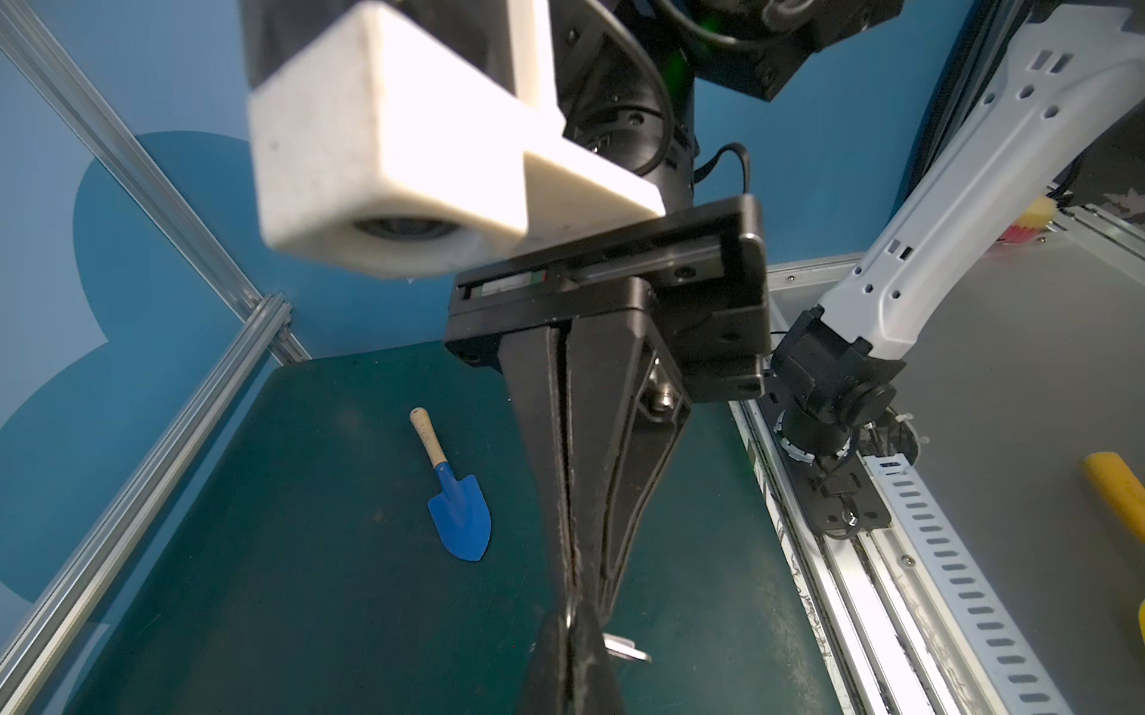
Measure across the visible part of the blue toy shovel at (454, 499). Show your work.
Actual size ~ 19.8 cm
Edges: (420, 407), (477, 560)
Size in pixels = sqrt((477 - 420)**2 + (560 - 407)**2) = 163 px
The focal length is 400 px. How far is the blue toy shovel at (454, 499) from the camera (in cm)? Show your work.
Distance = focal length * actual size / size in pixels = 400 * 19.8 / 163 = 48.6 cm
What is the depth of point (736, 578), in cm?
37.1
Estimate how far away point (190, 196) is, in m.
0.54
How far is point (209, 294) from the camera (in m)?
0.59
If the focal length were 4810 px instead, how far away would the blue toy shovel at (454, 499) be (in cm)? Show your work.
Distance = focal length * actual size / size in pixels = 4810 * 19.8 / 163 = 584.3 cm
